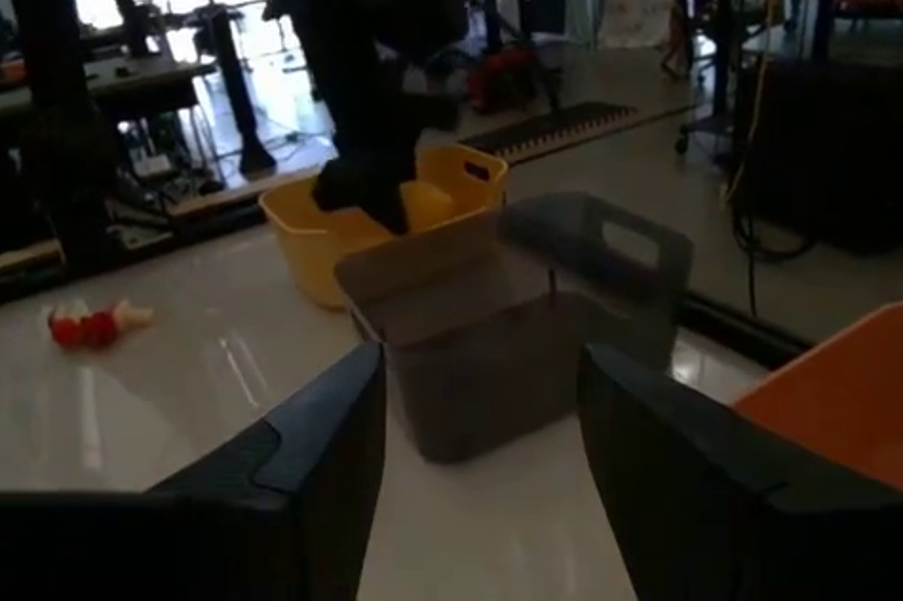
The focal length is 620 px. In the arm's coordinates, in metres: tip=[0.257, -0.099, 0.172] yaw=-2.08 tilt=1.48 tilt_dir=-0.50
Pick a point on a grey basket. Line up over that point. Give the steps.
Grey basket: pixel (485, 295)
Where the gripper would land: below the image
Error right in the image ≈ 0.007 m
Error up in the image ≈ 0.324 m
Image right, in the arm's axes = (cos(yaw), sin(yaw)) = (cos(-2.08), sin(-2.08)) = (-0.487, -0.873)
Image up, in the arm's axes = (-sin(yaw), cos(yaw)) = (0.873, -0.487)
Move = error right × image right + error up × image up = 0.007 × (-0.487, -0.873) + 0.324 × (0.873, -0.487) = (0.279, -0.164) m
Target = tip + move = (0.257, -0.099) + (0.279, -0.164) = (0.536, -0.263) m
Length of the move = √(0.279² + (-0.164)²) = 0.324 m
Lined up before the move (within 0.02 m)? 0.324 ≥ 0.02, so no
